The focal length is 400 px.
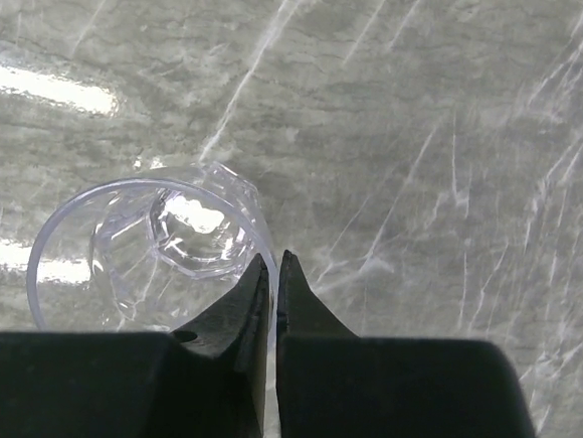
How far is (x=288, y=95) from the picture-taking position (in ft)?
0.70

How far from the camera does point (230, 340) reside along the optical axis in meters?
0.07

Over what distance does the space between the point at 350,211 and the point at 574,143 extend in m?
0.16

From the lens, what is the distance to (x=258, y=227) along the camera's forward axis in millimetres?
228

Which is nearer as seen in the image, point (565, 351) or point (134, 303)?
point (134, 303)

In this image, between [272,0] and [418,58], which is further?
[418,58]

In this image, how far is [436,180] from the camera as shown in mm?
246

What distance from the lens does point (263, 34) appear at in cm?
20.2

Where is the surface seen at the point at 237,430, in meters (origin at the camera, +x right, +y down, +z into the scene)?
(-0.009, 0.036, 0.068)

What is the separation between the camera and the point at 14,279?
20.6 centimetres

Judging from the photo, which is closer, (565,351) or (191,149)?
(191,149)

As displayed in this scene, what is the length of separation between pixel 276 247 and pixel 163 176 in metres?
0.07

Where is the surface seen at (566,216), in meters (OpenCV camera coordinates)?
(0.193, -0.001, 0.276)

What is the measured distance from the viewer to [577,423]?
0.33 meters

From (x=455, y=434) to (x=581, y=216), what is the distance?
317 millimetres

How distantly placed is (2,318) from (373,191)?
0.715ft

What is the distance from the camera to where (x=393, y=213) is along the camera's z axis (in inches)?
9.65

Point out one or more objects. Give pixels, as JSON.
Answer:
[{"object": "clear glass", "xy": [152, 246]}]
